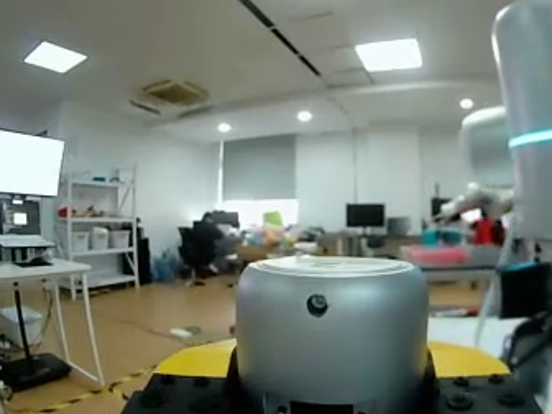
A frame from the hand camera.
I need to know which is nearer the camera, the spot at <148, 253> or the spot at <281, 255>.
A) the spot at <148, 253>
B) the spot at <281, 255>
B

I need to know which is nearer the camera, the spot at <500, 2> or the spot at <161, 130>.
A) the spot at <161, 130>
B) the spot at <500, 2>
B

what's the real distance the spot at <161, 130> to the spot at <281, 255>
A) 7.68 m
B) 1.02 m
C) 2.00 m
D) 3.92 m
D

Camera-to-spot at <423, 189> range?
A) 4.73 m
B) 9.31 m
C) 18.30 m
A

Does the spot at <97, 262> fall at a range of less than 7 m from the camera?
A) Yes
B) No
A

How far does the spot at <436, 117> lie from the point of view of this shot?
A) 0.62 m
B) 4.68 m
C) 2.39 m
D) 1.22 m
B

